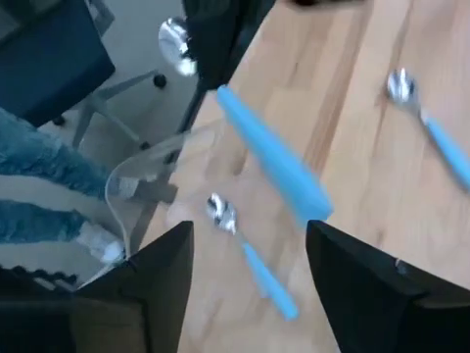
Query: From the camera's view, does the light-blue handle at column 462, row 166 add to the count of things on the gripper's left side? Format: JSON
Result: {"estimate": "no"}
Query: Moving sideways, through which edge could the light-blue handle leave the frame only after the longer trip: left or right? Format: JSON
Result: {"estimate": "left"}
